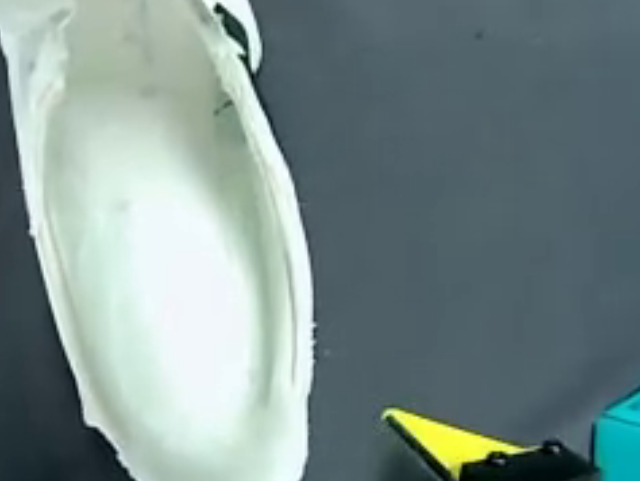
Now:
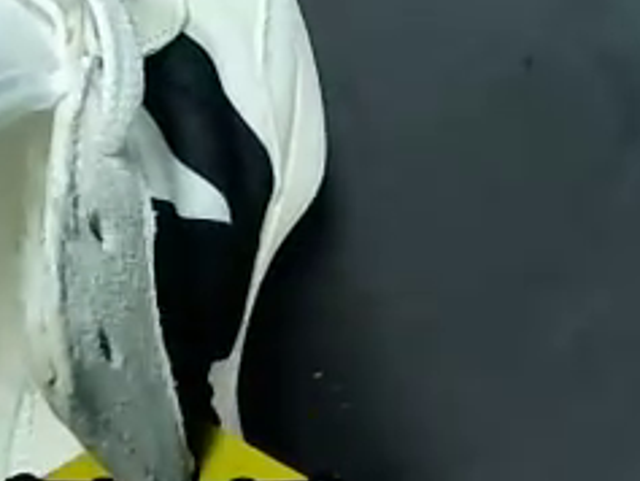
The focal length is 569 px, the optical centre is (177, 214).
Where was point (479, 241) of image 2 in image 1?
[425, 149]
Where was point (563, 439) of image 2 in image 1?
[464, 309]
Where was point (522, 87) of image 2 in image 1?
[475, 54]
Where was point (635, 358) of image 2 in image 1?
[524, 267]
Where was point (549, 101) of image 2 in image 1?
[493, 69]
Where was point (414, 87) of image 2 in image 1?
[399, 31]
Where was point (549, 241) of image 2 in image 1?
[474, 164]
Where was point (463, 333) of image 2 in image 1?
[404, 210]
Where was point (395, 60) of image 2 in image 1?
[390, 8]
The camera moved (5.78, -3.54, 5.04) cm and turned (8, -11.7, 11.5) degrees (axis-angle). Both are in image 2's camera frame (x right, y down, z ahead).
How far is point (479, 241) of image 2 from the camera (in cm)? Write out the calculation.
In image 1: (425, 149)
Lens distortion: too large to triangulate
Depth ~ 18.0 cm
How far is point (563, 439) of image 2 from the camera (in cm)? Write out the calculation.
In image 1: (464, 309)
Lens distortion: too large to triangulate
Depth ~ 15.6 cm
